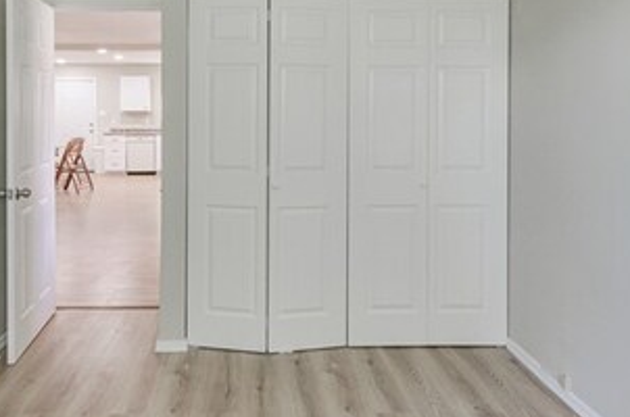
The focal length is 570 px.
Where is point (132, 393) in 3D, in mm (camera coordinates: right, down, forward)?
(-897, 876, 2820)

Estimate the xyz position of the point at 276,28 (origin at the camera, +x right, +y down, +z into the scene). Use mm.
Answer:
(-222, -1015, 3063)

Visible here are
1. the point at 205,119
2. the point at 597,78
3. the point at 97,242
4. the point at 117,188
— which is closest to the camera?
the point at 597,78

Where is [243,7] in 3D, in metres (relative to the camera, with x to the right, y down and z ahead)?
(-0.41, -1.13, 3.03)

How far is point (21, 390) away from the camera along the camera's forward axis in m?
2.78

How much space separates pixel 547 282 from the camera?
3077 mm

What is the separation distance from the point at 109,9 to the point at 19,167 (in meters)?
1.31

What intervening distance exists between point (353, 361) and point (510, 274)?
1040 mm

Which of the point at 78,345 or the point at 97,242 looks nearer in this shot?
the point at 78,345

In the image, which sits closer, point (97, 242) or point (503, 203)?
point (503, 203)

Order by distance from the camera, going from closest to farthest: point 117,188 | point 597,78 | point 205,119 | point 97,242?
1. point 597,78
2. point 205,119
3. point 97,242
4. point 117,188

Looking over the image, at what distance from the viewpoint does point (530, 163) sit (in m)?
3.17

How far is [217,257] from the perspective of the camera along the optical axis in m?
3.24

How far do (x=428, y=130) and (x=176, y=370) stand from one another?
1.91 metres

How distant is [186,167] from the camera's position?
3.14 metres

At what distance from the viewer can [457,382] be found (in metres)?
3.10

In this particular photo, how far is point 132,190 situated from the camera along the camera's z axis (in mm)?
9294

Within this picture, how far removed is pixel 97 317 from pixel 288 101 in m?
1.94

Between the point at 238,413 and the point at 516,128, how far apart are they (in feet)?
6.94

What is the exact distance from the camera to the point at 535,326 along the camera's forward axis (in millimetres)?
3233

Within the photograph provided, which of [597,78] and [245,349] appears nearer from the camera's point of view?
[597,78]

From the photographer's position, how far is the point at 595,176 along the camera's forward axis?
262 cm

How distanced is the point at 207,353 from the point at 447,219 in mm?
1559
